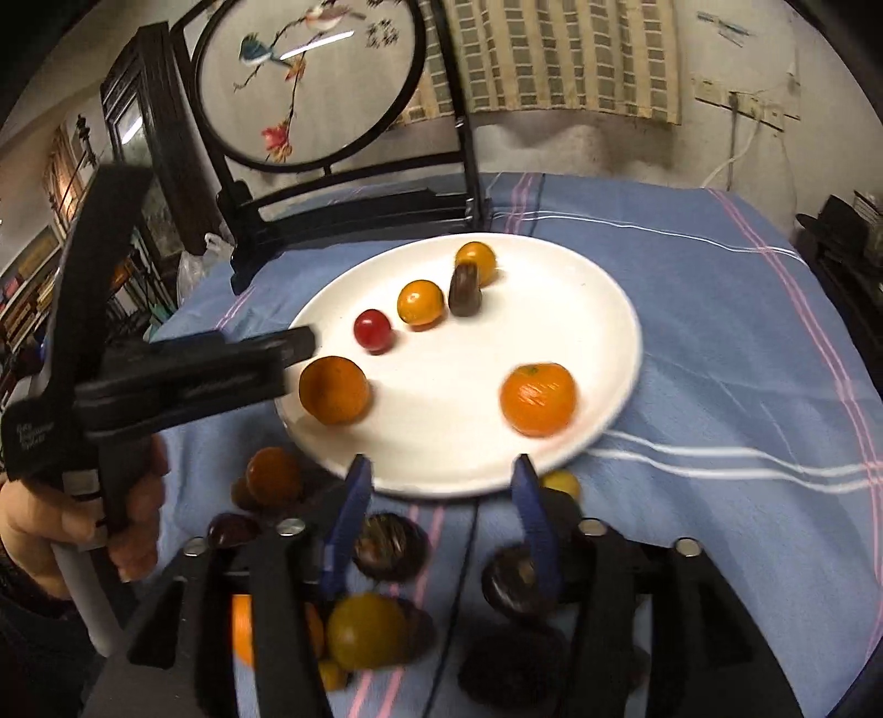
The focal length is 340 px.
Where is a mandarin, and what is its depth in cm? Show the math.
Location: (538, 399)
Edges: (499, 400), (577, 400)
Apparent size = 577 − 499 = 78 px
Actual size ≈ 4.1 cm
Distance from the camera = focal length × actual size ÷ apparent size = 340 × 4.1 ÷ 78 = 17.9 cm
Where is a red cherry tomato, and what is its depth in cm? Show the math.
Location: (371, 330)
Edges: (363, 311), (384, 352)
Apparent size = √((384 − 363)² + (352 − 311)²) = 46 px
Actual size ≈ 3.4 cm
Distance from the camera = focal length × actual size ÷ apparent size = 340 × 3.4 ÷ 46 = 25.1 cm
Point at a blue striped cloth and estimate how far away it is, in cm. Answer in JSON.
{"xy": [690, 310], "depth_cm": 23.4}
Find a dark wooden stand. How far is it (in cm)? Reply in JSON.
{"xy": [354, 216], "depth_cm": 38.1}
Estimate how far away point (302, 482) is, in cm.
18.5
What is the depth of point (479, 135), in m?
0.815
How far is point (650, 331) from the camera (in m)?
0.227
